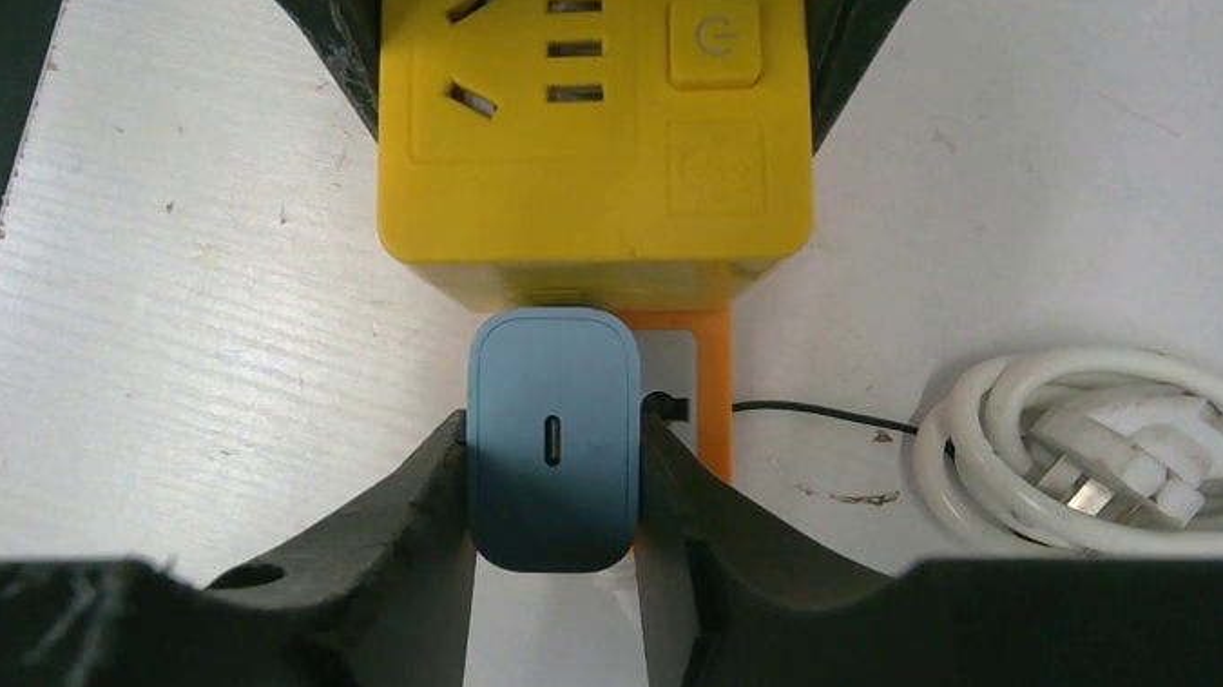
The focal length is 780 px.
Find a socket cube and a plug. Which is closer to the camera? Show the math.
Socket cube: pixel (589, 77), depth ~ 10.5 cm
Plug: pixel (555, 437), depth ~ 13.1 cm
Compare the depths: 10.5 < 13.1
Closer to the camera: socket cube
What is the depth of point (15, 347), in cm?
19.6
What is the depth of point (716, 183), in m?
0.10
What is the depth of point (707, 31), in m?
0.10
